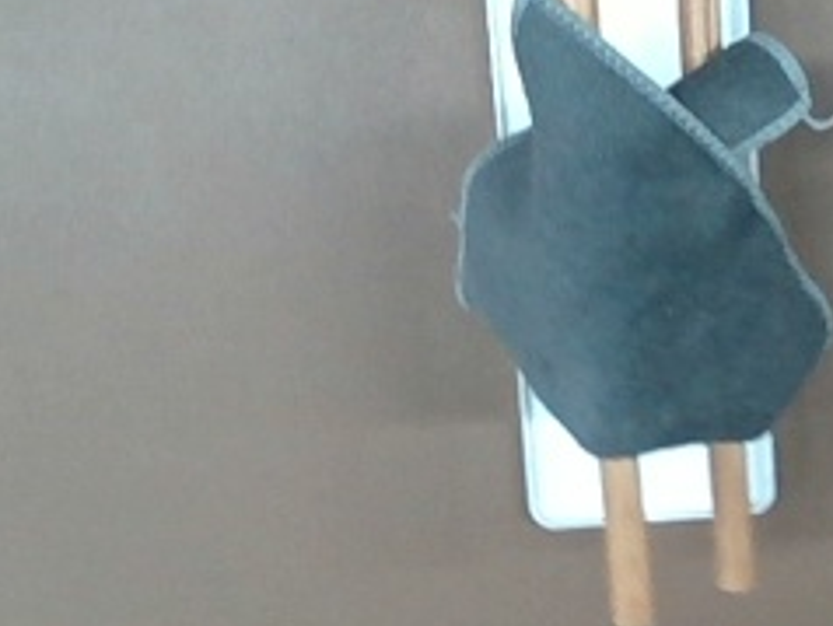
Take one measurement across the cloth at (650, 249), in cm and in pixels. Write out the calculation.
Real size ≈ 13.0 cm
Opposite edges: (603, 456), (690, 74)
Size in the image = √((690 - 603)² + (456 - 74)²) = 392 px
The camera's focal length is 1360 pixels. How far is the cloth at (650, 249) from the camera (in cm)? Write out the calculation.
Distance from the camera = focal length · real size / size in the image = 1360 · 13.0 / 392 = 45.1 cm
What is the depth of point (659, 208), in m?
0.442
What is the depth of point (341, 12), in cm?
56.4
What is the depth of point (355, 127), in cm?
57.2
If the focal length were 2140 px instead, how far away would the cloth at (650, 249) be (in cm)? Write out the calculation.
Distance from the camera = focal length · real size / size in the image = 2140 · 13.0 / 392 = 71.0 cm
